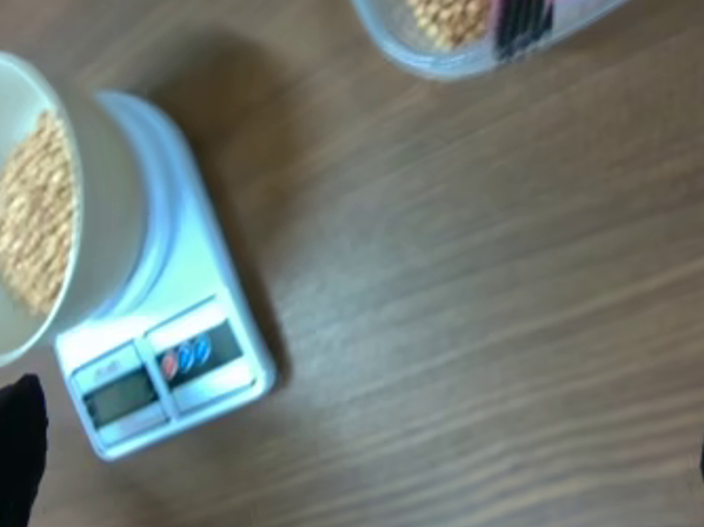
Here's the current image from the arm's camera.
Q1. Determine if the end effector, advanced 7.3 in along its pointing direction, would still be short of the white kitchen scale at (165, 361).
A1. yes

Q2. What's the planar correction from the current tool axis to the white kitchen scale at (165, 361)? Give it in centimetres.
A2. left 12.8 cm, down 20.1 cm

